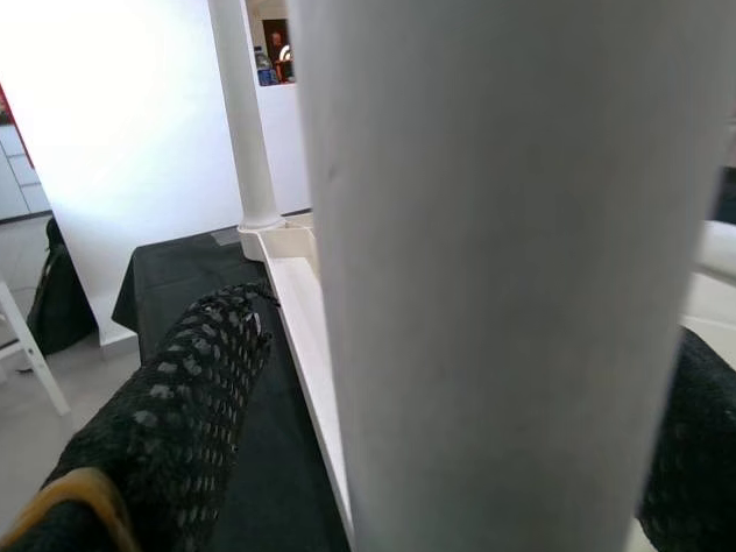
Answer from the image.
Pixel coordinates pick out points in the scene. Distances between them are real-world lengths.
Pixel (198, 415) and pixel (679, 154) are 0.063 metres apart.
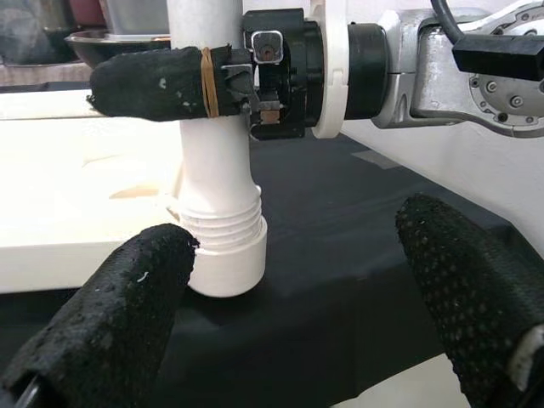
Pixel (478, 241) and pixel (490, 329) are 0.018 metres apart.
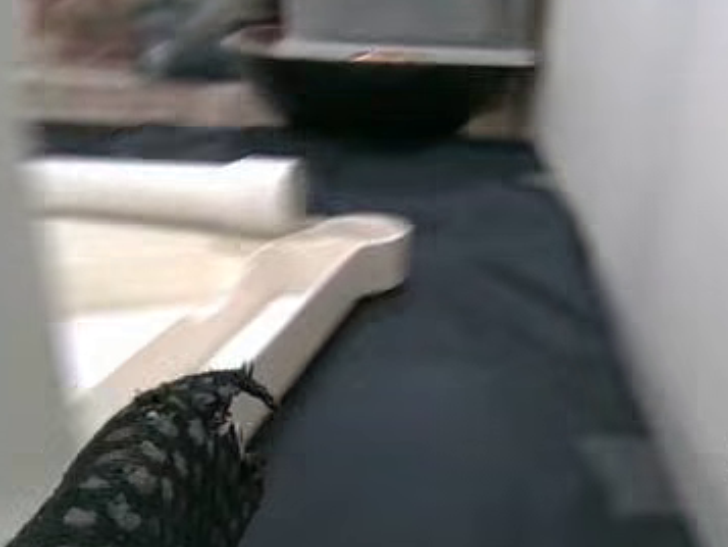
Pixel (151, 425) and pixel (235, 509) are 0.015 metres apart.
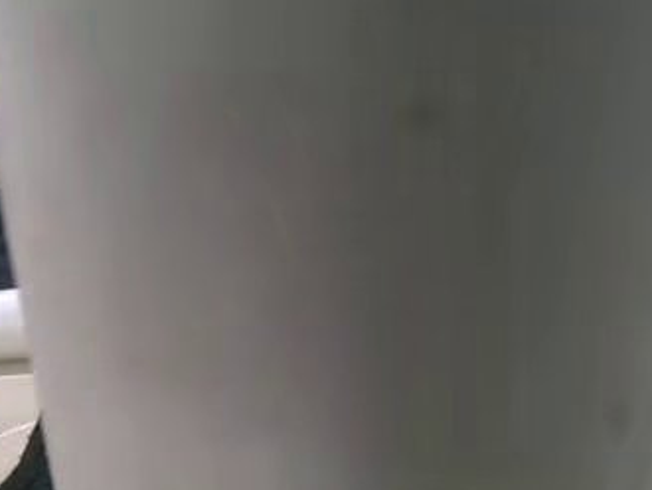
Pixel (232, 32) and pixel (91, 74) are 0.009 metres apart.
